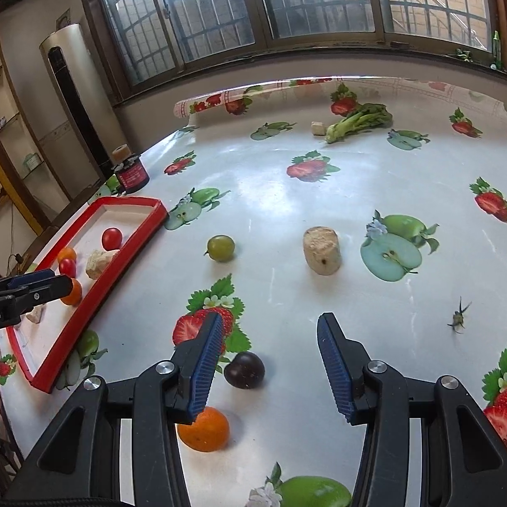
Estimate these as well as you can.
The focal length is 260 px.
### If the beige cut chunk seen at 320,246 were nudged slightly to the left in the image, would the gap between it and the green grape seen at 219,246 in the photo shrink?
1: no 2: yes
2: yes

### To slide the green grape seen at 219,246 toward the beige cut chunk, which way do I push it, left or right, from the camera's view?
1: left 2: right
2: right

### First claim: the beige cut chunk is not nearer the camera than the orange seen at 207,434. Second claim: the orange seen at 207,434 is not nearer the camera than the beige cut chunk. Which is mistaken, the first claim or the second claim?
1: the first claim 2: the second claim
2: the second claim

